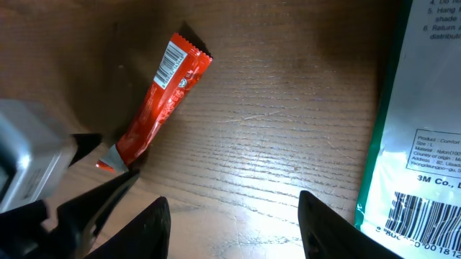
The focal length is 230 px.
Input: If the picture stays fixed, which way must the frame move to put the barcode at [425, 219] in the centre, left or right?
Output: Right
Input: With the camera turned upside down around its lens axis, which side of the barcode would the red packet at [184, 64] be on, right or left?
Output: Right
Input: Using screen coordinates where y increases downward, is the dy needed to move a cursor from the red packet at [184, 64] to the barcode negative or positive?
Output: Positive
